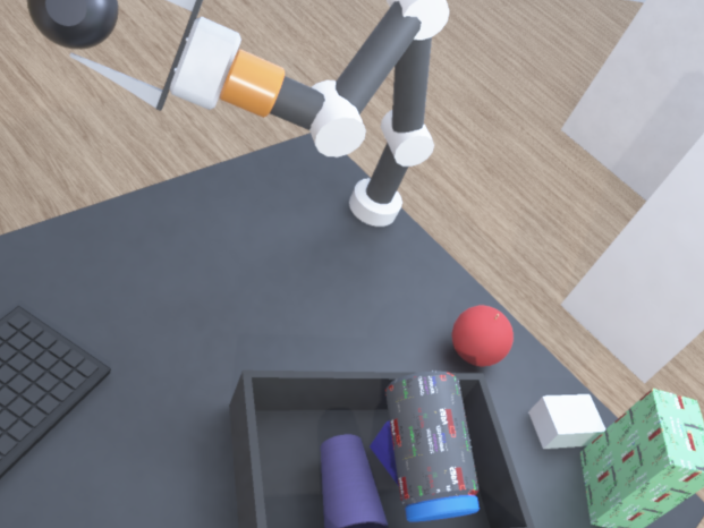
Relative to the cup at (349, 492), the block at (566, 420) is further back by 18 centimeters.
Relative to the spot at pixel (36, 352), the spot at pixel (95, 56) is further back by 159 centimeters.
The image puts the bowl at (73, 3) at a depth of 74 centimeters.
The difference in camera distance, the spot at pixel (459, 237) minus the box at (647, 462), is 155 centimeters.
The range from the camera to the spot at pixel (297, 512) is 80 centimeters.
